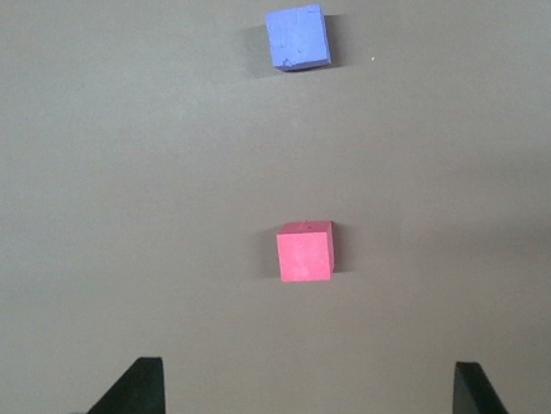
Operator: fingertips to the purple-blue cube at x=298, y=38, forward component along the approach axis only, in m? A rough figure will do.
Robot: ~0.39 m
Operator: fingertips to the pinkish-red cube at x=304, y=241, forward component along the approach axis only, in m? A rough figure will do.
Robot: ~0.41 m
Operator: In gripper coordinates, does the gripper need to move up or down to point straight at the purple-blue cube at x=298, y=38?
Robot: up
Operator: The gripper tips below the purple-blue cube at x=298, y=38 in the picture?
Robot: yes
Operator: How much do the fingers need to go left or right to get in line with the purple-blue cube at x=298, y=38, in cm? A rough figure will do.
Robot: left: 4 cm
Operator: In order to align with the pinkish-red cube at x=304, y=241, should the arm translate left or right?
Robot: left
